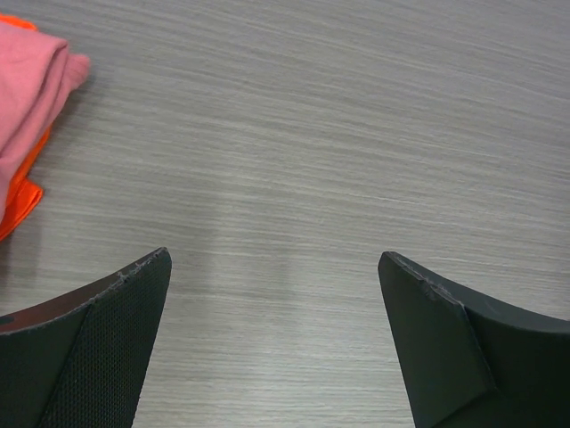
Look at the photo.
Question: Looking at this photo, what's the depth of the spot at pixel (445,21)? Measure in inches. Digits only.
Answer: 16.1

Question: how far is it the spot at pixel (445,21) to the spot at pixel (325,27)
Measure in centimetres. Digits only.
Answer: 15.6

